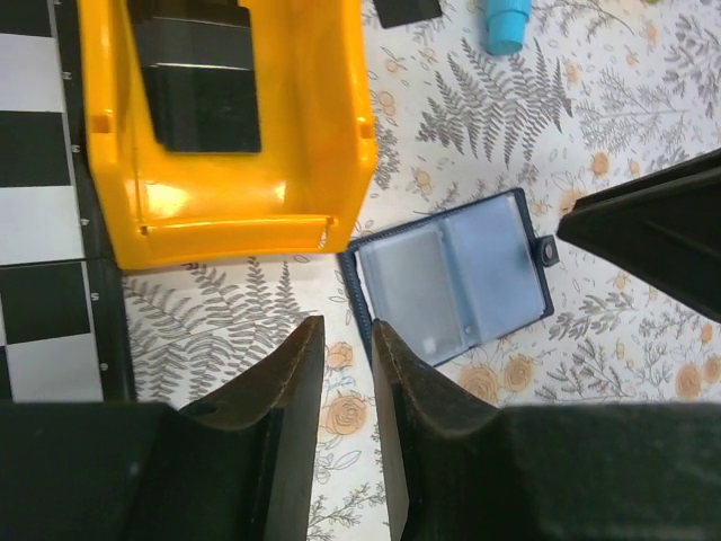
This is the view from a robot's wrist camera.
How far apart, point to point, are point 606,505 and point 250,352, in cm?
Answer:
That's roughly 25.3 centimeters.
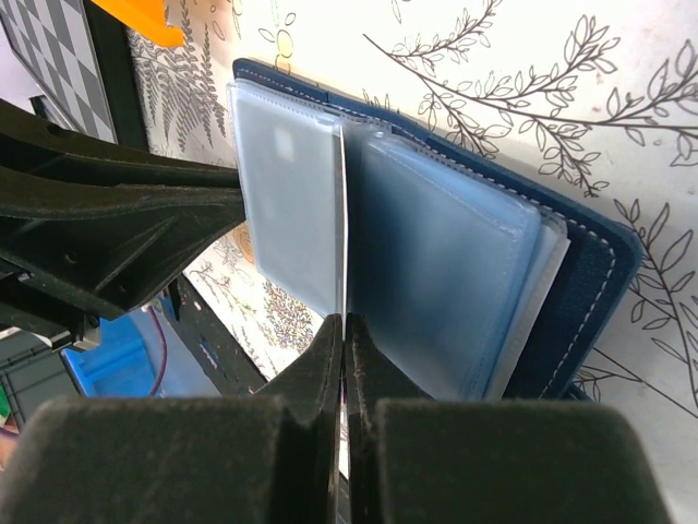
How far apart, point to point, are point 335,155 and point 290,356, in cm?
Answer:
That's roughly 15.7 centimeters.
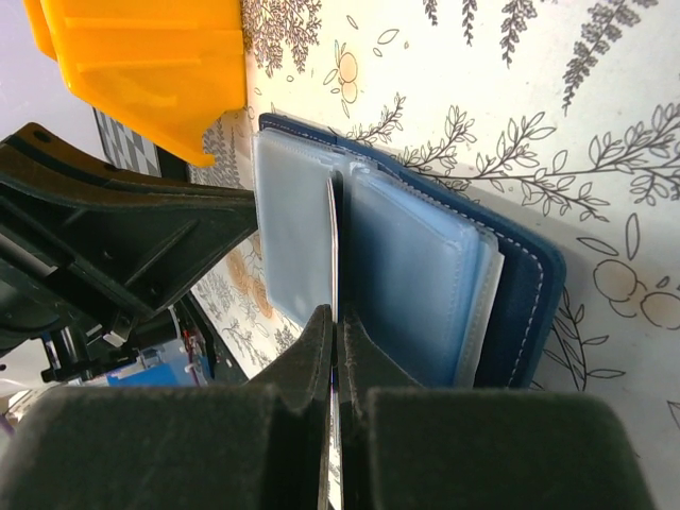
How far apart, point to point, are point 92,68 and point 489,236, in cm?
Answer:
That's roughly 15.7 centimeters.
